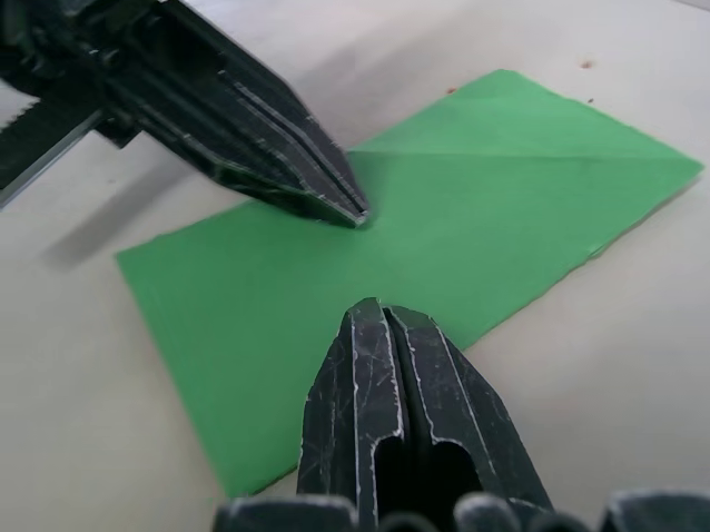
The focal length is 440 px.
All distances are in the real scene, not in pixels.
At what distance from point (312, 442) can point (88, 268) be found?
117mm

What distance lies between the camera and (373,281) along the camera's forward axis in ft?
0.40

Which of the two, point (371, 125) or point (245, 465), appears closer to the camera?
point (245, 465)

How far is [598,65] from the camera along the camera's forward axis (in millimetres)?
180

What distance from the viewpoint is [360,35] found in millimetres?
214

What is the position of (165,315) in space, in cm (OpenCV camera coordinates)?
(-5.4, 1.4, 12.4)

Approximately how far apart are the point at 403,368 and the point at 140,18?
0.346 ft

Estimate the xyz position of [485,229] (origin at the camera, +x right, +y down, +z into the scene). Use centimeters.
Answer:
(3.8, -1.1, 12.7)

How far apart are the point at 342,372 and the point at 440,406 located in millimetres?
16

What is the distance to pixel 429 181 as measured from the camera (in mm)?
142

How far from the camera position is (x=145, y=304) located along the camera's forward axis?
12.8cm

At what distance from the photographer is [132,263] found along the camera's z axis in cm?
14.1

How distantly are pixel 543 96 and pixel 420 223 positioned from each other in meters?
0.08

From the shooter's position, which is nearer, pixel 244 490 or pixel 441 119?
pixel 244 490

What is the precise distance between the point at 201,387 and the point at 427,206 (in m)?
0.08

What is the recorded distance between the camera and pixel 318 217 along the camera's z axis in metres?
0.13

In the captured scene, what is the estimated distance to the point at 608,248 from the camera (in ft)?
0.40

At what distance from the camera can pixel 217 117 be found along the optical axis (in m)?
0.11

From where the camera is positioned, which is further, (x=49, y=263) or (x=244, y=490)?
(x=49, y=263)

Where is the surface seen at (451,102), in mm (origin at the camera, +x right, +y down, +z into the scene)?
(38, -64, 169)

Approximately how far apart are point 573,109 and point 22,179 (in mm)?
177
